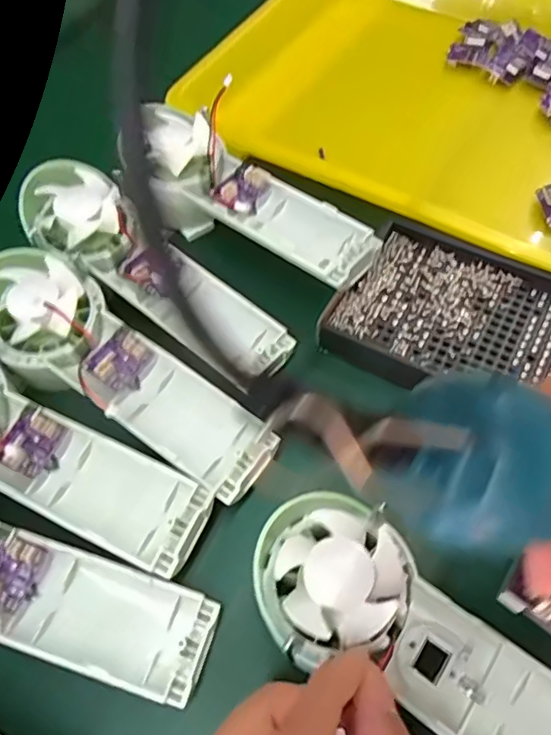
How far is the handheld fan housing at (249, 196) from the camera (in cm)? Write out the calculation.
Edges: (144, 113), (369, 266)
Actual size ~ 16.4 cm
Size in the image = sqrt((369 - 144)**2 + (266 - 113)**2) = 272 px
Focal length ~ 560 px
Distance = focal length * actual size / size in the image = 560 * 16.4 / 272 = 33.8 cm
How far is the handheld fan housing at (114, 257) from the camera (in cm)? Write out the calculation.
Edges: (24, 178), (287, 358)
Actual size ~ 18.1 cm
Size in the image = sqrt((287 - 24)**2 + (358 - 178)**2) = 319 px
Distance = focal length * actual size / size in the image = 560 * 18.1 / 319 = 31.8 cm
